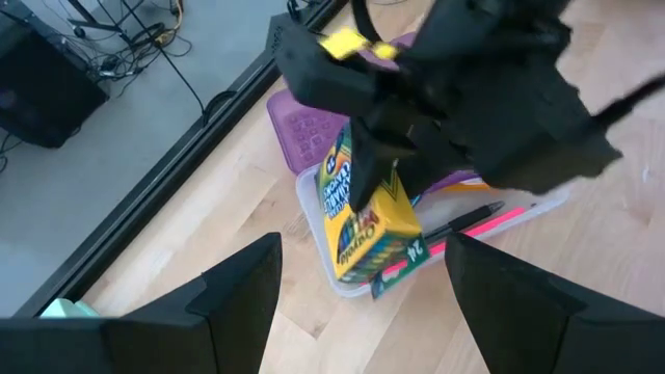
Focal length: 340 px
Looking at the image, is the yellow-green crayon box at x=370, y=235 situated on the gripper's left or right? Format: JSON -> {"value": "right"}
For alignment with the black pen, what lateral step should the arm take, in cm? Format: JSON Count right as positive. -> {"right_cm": 11.2}
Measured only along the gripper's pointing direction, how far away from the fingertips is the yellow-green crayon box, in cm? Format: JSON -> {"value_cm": 9.8}
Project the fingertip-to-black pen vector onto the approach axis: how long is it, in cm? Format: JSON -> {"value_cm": 18.6}
